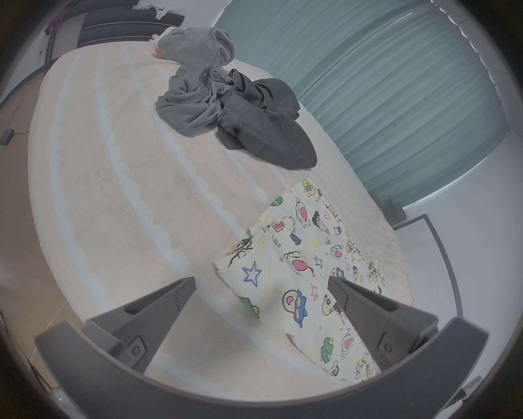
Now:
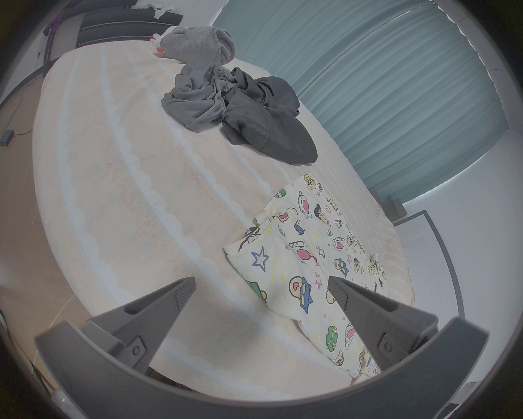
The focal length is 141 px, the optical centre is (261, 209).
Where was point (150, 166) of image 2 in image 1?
[140, 175]
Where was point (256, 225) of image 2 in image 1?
[249, 236]
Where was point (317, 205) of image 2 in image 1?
[316, 212]
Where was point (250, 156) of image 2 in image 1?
[246, 162]
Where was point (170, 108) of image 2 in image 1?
[164, 112]
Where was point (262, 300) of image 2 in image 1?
[254, 315]
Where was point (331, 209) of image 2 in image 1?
[330, 215]
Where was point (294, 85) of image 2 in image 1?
[295, 87]
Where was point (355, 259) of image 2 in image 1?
[354, 267]
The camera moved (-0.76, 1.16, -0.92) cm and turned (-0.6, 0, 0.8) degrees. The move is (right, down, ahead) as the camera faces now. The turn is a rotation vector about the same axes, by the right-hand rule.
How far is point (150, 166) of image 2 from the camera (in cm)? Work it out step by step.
In image 1: (140, 175)
Lens distortion: too large to triangulate
Estimated depth ≈ 13.2 cm
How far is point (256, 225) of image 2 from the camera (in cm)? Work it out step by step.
In image 1: (249, 236)
Lens distortion: small
With the camera's turn undone = (249, 236) rotated by (0.6, 0, -0.8) degrees = (249, 235)
Parallax in y = 235 - 225 = 10 px
Pixels from centre = 235 - 209 = 26 px
Depth = (focal length · move down - pixels from centre · move ahead) / parallax = (141 · 1.16 - 26 · (-0.92)) / 10 = (163.56 - (-23.92)) / 10 = 187.48 / 10 = 18.7 cm
